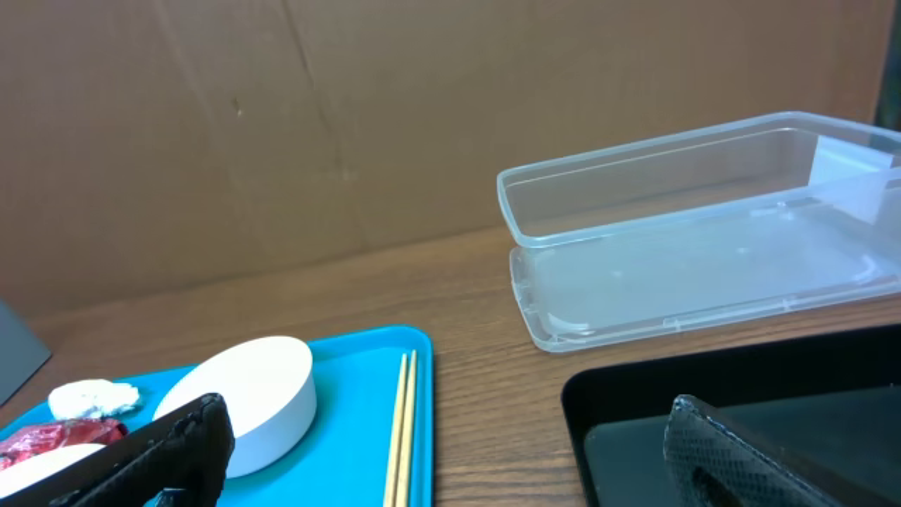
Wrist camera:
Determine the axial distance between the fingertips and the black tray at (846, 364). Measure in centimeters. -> 15.6 centimeters
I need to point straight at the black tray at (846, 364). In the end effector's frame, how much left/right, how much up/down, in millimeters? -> Right by 247 millimeters, down by 108 millimeters
